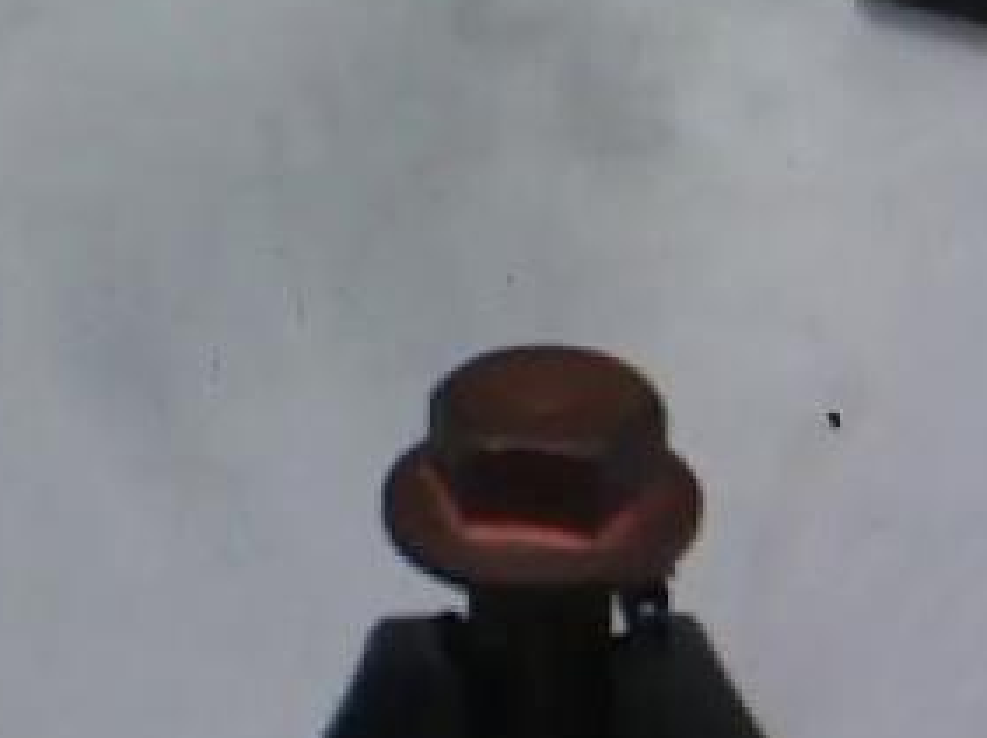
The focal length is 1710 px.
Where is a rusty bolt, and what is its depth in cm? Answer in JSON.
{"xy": [551, 480], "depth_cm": 9.8}
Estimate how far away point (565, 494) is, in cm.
9.8
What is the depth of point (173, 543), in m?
0.365
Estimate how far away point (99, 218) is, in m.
0.386
